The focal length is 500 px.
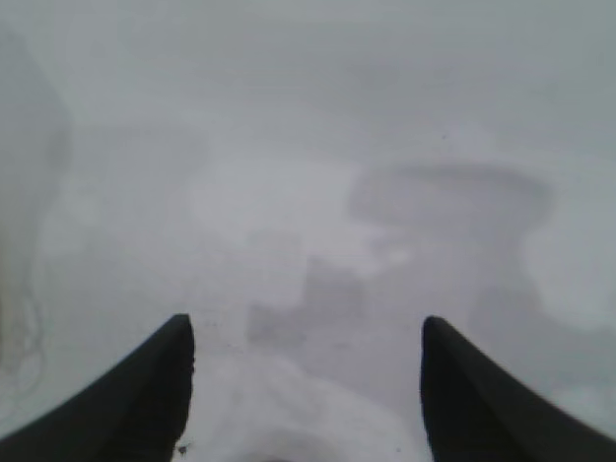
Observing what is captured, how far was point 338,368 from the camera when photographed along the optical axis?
0.259 meters

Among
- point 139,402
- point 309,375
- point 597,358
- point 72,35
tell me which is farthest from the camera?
point 72,35

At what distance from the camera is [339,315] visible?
261mm

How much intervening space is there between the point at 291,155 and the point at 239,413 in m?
0.142

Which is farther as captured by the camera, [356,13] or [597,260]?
[356,13]

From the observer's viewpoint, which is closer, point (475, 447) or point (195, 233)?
point (475, 447)

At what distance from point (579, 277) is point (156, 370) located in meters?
0.202

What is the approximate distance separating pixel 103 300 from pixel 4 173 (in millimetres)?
114

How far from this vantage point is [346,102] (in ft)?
0.878

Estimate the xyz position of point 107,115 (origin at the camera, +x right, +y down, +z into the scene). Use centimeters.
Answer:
(-12.3, -7.1, 31.3)

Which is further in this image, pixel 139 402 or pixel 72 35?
pixel 72 35

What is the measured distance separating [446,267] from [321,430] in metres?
0.104

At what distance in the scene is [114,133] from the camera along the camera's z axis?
0.310m

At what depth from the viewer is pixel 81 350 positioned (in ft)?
0.999

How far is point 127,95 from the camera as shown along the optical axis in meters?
0.309

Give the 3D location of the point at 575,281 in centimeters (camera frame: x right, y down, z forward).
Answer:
(12.0, 2.3, 23.0)

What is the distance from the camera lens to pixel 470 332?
9.50 inches

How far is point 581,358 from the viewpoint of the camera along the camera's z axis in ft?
0.745

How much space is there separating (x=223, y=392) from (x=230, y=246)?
3.10 inches

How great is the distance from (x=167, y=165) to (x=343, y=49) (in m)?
0.121

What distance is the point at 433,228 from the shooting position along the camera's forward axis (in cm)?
25.0

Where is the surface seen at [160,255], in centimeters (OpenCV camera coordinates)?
(-8.6, 1.4, 29.4)

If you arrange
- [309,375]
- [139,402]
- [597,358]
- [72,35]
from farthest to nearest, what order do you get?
[72,35] > [309,375] > [597,358] > [139,402]
